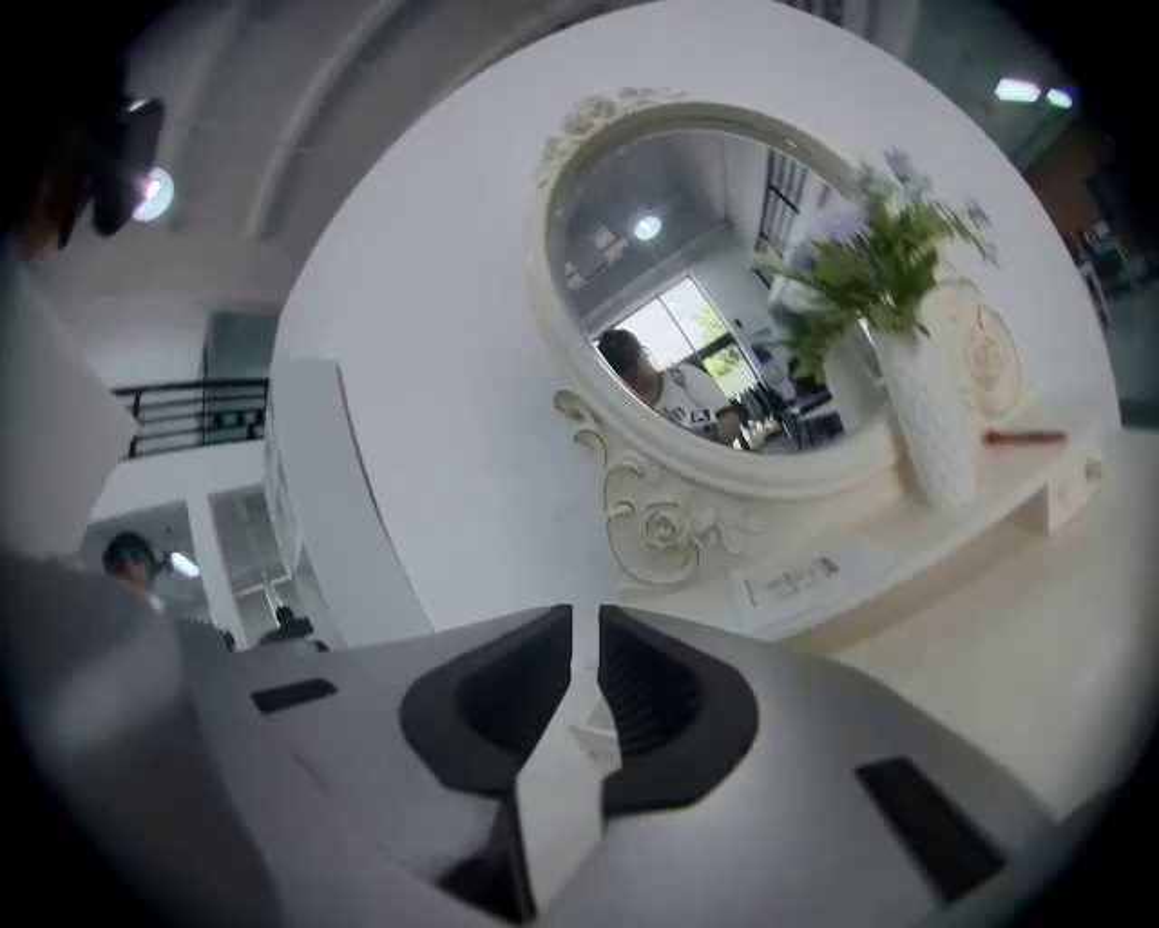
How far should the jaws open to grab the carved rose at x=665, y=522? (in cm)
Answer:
I'd say 5.9cm.
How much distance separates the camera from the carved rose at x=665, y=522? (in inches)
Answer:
About 12.7in.
